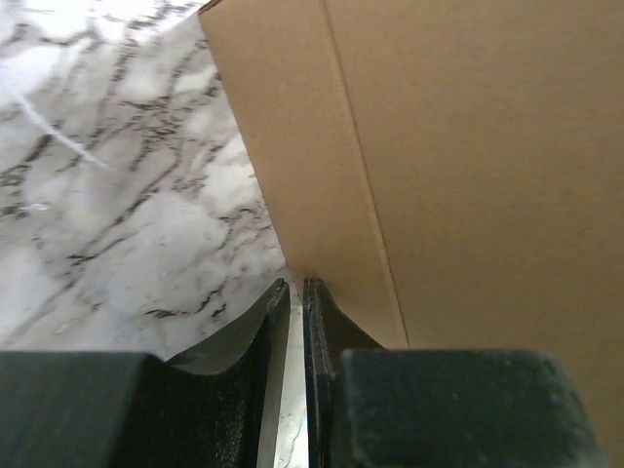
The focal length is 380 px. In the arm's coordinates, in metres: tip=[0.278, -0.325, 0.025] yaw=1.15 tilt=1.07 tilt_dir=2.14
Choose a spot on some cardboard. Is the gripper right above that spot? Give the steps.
Cardboard: pixel (434, 141)
Where the gripper would land: (297, 286)
Offset right in the picture ≈ -0.019 m, after correcting for the viewing angle (in raw pixels, the point is right of the landing spot)
Offset up in the picture ≈ 0.044 m
Picture right, in the arm's axes = (cos(yaw), sin(yaw)) = (cos(1.15), sin(1.15)) = (0.408, 0.913)
Picture up, in the arm's axes = (-sin(yaw), cos(yaw)) = (-0.913, 0.408)
Move = offset right * picture right + offset up * picture up = -0.019 * (0.408, 0.913) + 0.044 * (-0.913, 0.408) = (-0.048, 0.001) m
Goal = tip + move = (0.278, -0.325) + (-0.048, 0.001) = (0.230, -0.324) m
Length of the move = sqrt((-0.048)^2 + 0.001^2) = 0.048 m
Lined up (within 0.02 m)? 0.048 >= 0.02, so no
